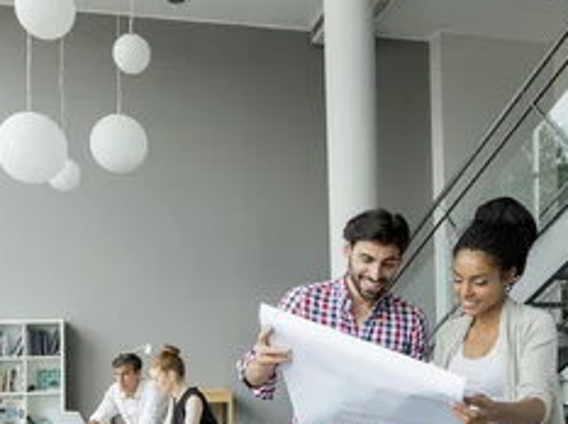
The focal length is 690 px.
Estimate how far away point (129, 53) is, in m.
4.49
